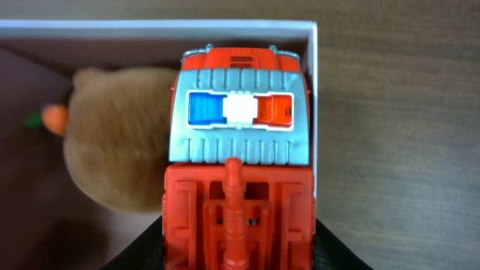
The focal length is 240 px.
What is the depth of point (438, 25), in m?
0.199
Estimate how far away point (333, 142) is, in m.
0.196
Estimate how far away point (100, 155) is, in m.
0.131
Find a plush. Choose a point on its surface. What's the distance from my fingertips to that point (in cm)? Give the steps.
Where the fingertips would meet: at (237, 223), depth ≈ 9.5 cm
Plush: at (117, 121), depth ≈ 13.3 cm
Ahead = object depth - fingertip depth = 13.3 - 9.5 = 3.8 cm
Right of the fingertips ≈ -6.6 cm
Down from the fingertips ≈ -4.2 cm
Distance = sqrt(ahead^2 + right^2 + down^2) = sqrt(3.8^2 + (-6.6)^2 + (-4.2)^2) = 8.7 cm
